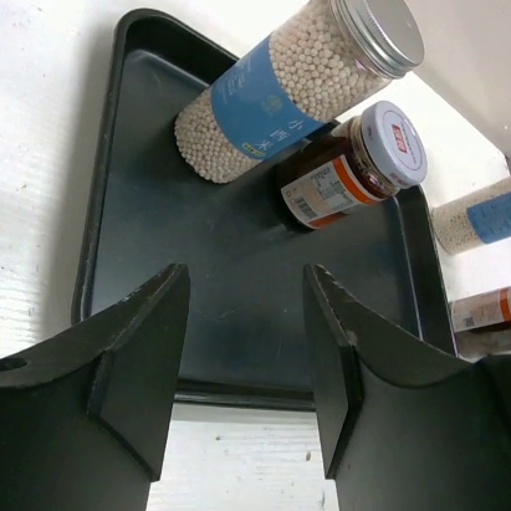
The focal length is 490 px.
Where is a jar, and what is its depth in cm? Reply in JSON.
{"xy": [352, 40], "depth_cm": 22.8}
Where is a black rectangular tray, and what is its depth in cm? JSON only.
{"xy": [157, 216], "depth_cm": 28.3}
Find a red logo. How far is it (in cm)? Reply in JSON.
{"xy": [397, 129], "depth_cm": 32.7}
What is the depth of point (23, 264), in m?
0.223
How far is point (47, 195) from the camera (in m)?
0.243
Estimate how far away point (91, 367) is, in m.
0.072
